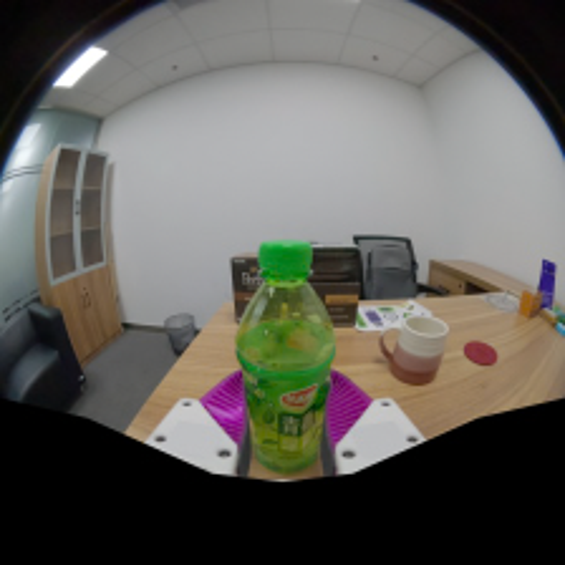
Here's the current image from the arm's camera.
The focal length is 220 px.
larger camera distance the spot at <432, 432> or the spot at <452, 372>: The spot at <452, 372>.
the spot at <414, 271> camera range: 45.1 inches.
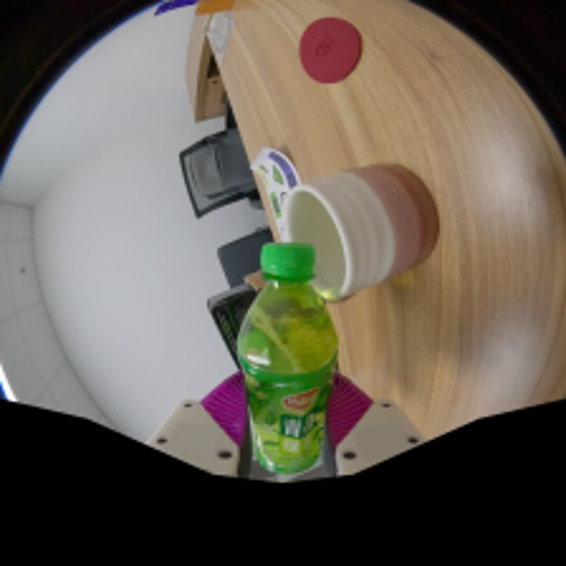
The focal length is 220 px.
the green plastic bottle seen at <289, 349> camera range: 3.6 inches.
